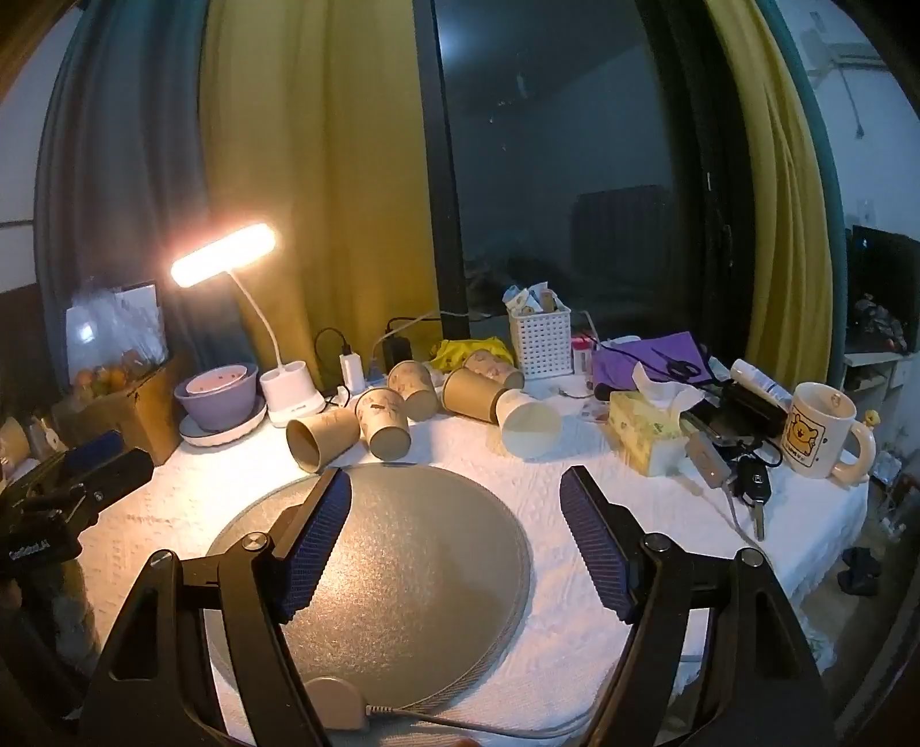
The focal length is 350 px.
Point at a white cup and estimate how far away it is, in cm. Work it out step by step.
Location: (528, 424)
Edge pixels: (510, 453), (538, 400)
Apparent size = √((538 - 510)² + (453 - 400)²) = 60 px
True size ≈ 6.9 cm
Distance = focal length × true size / apparent size = 350 × 6.9 / 60 = 40.2 cm
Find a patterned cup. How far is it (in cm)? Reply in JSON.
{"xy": [383, 422], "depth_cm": 41.8}
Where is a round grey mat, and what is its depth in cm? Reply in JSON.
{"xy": [397, 568], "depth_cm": 26.8}
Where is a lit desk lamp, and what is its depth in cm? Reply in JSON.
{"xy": [225, 255], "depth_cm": 37.8}
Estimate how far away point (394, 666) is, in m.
0.179
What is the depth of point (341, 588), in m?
0.247
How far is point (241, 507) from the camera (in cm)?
34.7
